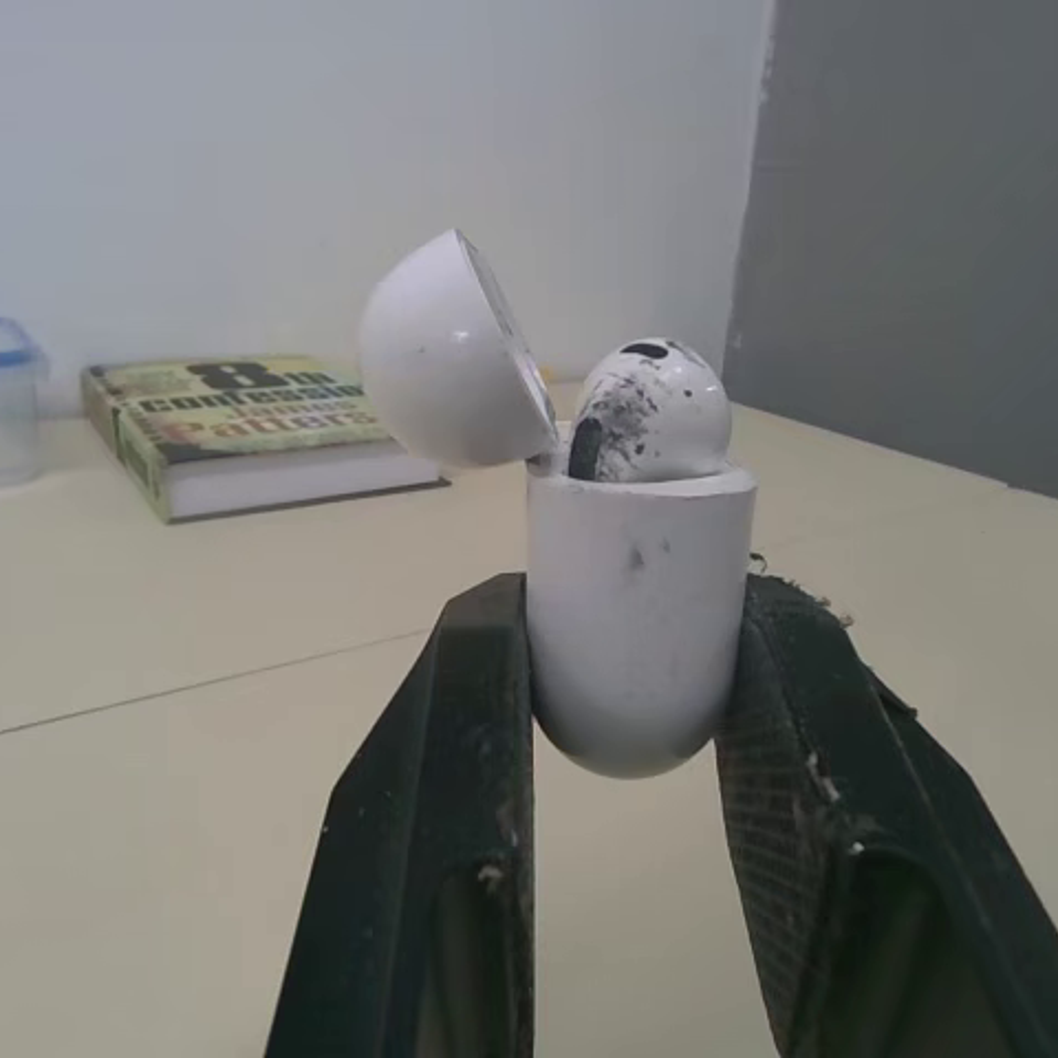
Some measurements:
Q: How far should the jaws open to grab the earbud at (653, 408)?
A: 1.3 centimeters
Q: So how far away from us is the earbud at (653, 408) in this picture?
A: 7.4 centimeters
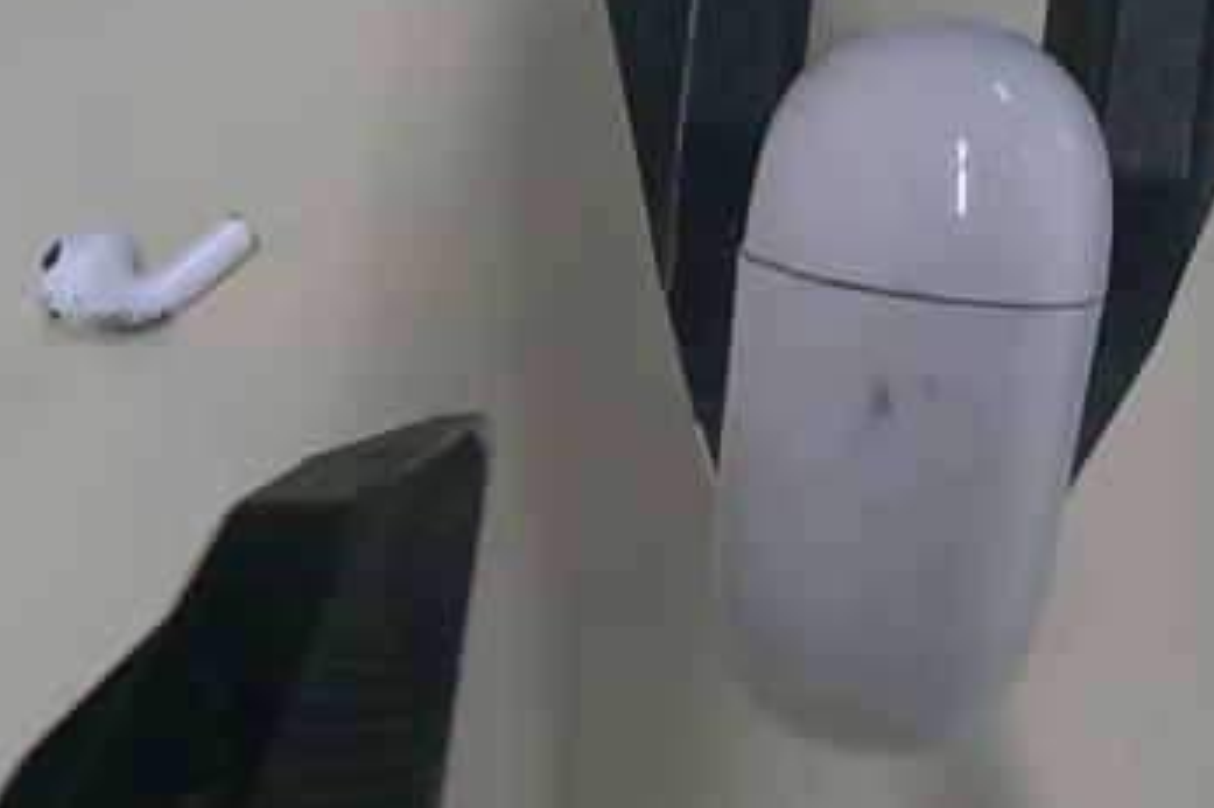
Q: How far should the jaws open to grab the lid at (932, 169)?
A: 2.2 centimeters
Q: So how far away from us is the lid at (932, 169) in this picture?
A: 8.0 centimeters
